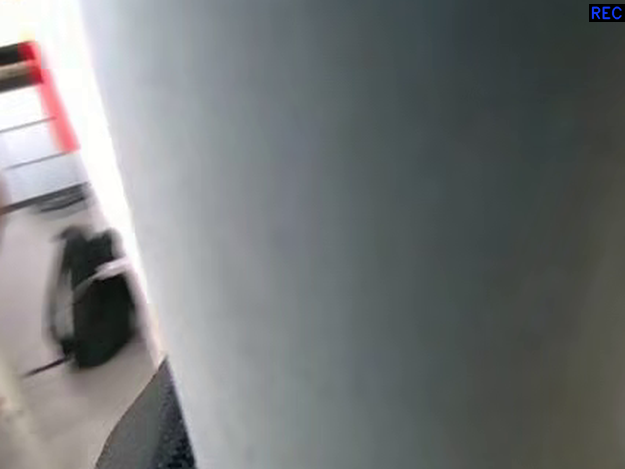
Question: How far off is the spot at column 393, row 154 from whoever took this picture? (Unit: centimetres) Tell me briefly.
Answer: 6.0 cm from the camera.

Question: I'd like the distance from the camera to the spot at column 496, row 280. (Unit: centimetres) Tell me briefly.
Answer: I'd say 6.4 cm.

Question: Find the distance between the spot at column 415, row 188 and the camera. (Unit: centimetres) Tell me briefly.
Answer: 6.1 cm or so.

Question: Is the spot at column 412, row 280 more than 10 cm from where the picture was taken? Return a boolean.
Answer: False

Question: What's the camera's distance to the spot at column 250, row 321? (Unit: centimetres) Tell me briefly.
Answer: Around 7.3 cm.

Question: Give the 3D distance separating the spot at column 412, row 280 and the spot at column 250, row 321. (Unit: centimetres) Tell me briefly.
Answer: I'd say 2.1 cm.

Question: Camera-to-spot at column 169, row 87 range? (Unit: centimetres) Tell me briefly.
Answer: It's 6.6 cm away.

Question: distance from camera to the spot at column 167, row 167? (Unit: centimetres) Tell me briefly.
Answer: It's about 7.2 cm away.

